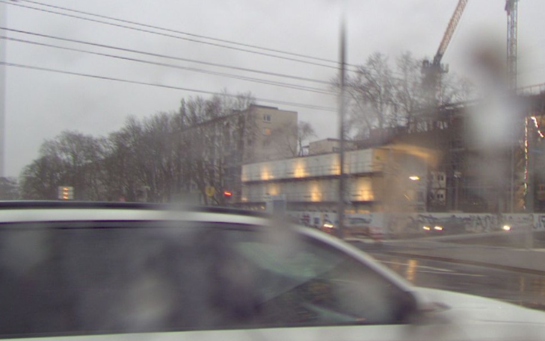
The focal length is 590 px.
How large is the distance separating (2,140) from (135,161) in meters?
18.5

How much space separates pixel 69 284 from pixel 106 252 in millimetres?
1269

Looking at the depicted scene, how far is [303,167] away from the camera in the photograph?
2857 inches

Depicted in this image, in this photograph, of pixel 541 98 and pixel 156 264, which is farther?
pixel 541 98

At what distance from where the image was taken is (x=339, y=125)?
33.7 metres

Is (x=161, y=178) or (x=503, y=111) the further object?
(x=503, y=111)

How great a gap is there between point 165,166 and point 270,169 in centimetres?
2641

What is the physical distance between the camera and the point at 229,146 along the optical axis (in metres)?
48.1

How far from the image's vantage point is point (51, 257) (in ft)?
7.49

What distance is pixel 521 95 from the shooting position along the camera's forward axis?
71578mm

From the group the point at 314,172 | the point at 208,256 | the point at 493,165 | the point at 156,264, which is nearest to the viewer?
the point at 156,264

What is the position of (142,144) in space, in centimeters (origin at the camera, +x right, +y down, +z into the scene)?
(-1165, -222, 5408)

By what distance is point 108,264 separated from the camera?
7.65ft

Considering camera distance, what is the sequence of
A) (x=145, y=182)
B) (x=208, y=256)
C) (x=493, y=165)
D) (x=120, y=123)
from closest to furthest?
1. (x=208, y=256)
2. (x=493, y=165)
3. (x=145, y=182)
4. (x=120, y=123)

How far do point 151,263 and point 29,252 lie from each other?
45 centimetres

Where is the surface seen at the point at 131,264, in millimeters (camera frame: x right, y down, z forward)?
(-554, 357, 2331)

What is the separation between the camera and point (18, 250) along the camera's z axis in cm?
219

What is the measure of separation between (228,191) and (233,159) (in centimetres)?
248

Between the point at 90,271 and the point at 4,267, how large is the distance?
1.69ft

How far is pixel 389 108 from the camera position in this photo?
99.8ft

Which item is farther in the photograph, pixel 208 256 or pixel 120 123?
pixel 120 123

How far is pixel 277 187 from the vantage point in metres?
77.7

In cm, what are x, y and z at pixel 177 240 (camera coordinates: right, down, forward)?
(-38, 27, 239)
